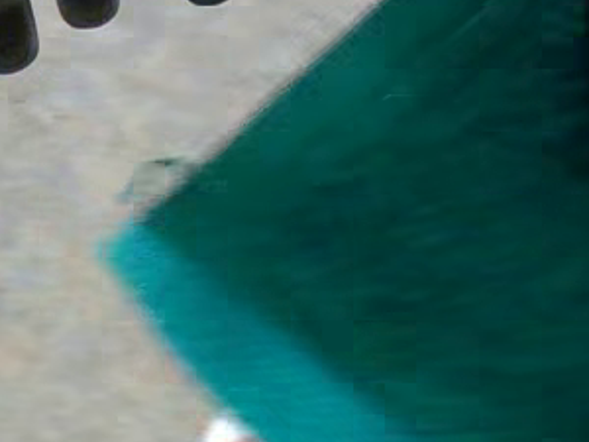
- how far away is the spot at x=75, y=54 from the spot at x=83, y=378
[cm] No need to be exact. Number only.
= 21
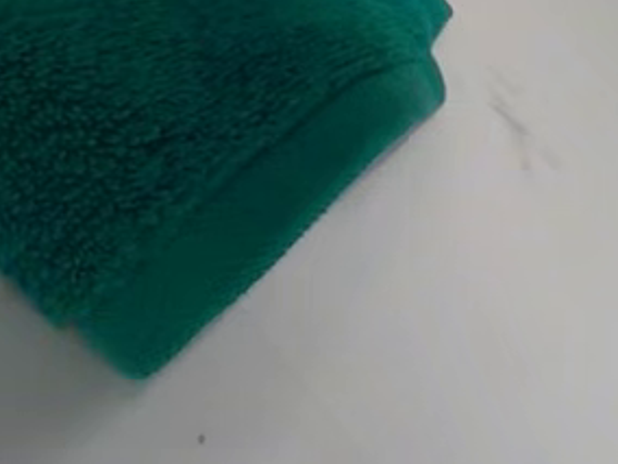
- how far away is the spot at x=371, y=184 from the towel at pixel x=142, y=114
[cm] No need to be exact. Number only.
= 8
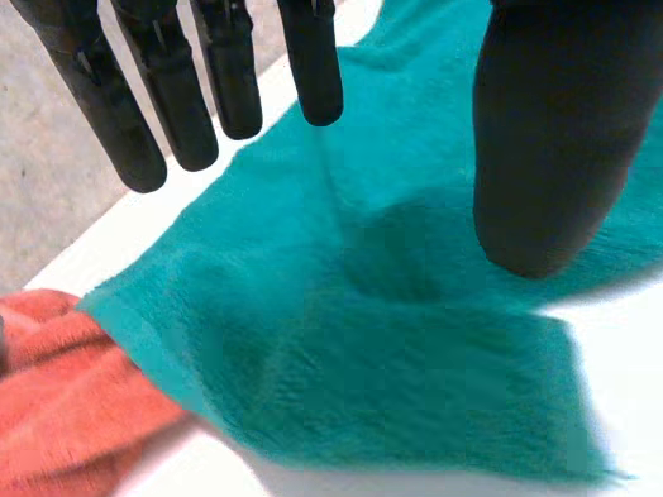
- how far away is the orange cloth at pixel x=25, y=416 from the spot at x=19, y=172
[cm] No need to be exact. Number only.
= 45
